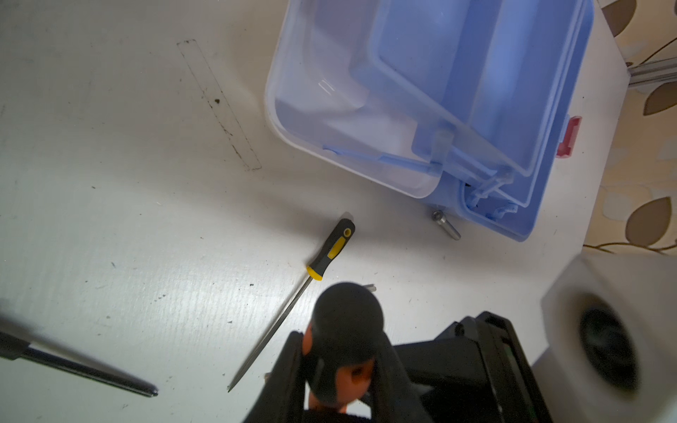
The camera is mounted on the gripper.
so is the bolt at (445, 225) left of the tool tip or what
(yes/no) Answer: No
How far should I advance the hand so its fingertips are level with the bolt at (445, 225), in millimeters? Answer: Approximately 197 mm
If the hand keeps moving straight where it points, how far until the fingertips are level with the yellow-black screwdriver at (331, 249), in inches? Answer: Approximately 4.7 in
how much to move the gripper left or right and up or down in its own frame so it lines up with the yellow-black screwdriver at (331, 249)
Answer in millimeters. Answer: Left by 3 mm and down by 40 mm
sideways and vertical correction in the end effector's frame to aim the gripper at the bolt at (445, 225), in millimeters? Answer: Right by 140 mm and down by 62 mm
